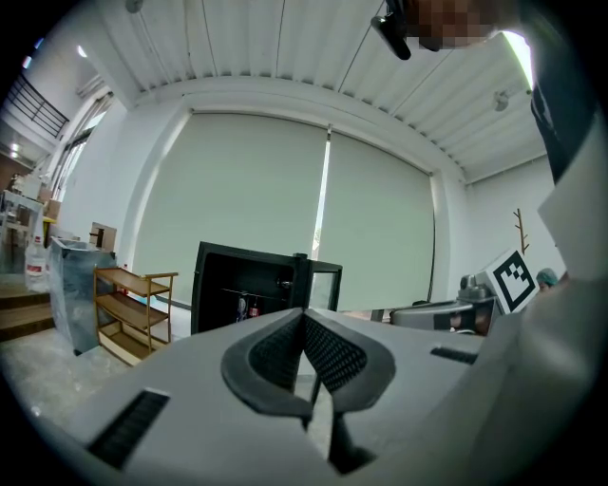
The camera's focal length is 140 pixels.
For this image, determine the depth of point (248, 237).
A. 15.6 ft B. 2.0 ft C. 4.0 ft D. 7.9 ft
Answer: C
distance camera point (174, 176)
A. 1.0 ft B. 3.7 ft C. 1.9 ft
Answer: B
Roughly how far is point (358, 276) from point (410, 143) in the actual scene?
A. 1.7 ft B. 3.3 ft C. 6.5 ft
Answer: C
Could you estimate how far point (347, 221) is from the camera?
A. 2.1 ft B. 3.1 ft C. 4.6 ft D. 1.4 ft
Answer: C
